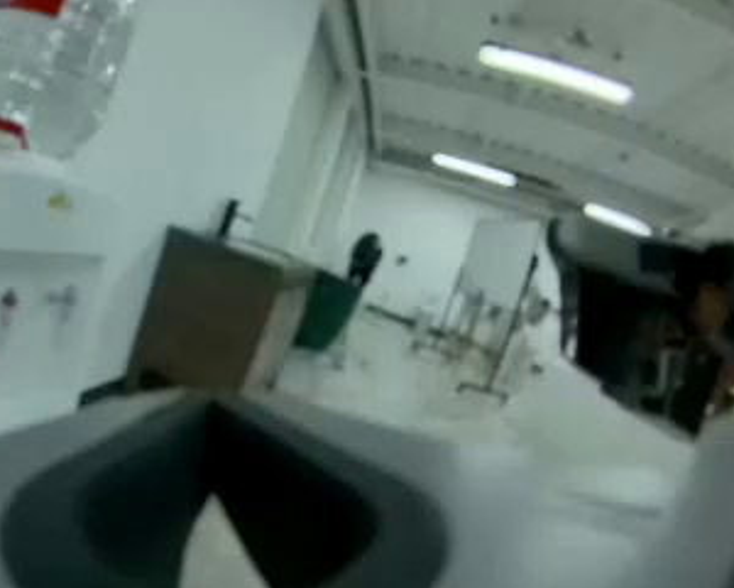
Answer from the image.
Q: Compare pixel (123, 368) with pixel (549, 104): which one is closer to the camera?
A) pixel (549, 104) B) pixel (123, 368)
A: B
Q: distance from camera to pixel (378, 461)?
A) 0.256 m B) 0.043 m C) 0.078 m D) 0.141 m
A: C
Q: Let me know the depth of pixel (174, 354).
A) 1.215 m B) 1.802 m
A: A
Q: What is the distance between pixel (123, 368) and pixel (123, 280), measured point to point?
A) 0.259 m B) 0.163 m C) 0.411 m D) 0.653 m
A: C
